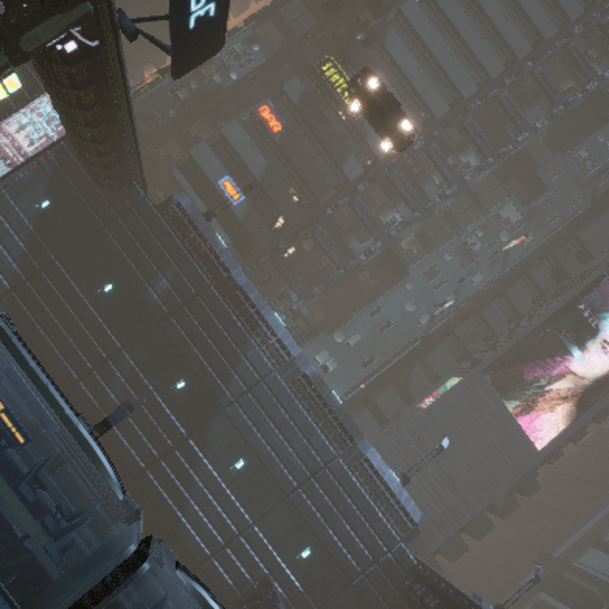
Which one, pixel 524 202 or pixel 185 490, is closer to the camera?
pixel 185 490

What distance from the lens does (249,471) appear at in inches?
1048

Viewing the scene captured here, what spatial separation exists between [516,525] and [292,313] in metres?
50.3

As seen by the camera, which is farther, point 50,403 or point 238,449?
point 238,449

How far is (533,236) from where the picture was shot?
47.8 metres

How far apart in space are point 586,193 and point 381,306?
21.7 metres

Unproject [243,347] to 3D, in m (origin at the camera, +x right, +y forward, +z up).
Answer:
(-3.56, 27.32, -2.48)

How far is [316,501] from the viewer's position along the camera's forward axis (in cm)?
2711

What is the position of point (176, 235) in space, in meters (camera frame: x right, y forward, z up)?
(-7.37, 27.70, 3.79)

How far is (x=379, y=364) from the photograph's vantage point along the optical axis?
140ft

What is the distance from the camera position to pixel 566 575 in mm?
56754

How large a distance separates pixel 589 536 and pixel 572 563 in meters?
4.12

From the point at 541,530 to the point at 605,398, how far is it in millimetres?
28004

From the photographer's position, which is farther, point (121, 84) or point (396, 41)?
point (396, 41)

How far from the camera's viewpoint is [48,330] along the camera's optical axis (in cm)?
2481

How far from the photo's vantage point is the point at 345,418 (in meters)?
29.0

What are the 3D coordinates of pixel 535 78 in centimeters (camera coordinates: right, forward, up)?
(1898, 4787, 1881)

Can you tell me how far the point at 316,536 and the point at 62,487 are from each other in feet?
45.8

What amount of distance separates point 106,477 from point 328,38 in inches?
1759

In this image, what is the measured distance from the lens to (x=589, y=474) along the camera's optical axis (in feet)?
227

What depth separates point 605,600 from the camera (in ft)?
174

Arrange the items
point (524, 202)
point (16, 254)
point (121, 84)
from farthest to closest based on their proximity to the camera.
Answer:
point (524, 202)
point (16, 254)
point (121, 84)

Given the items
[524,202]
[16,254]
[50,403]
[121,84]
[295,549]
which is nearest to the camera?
[50,403]
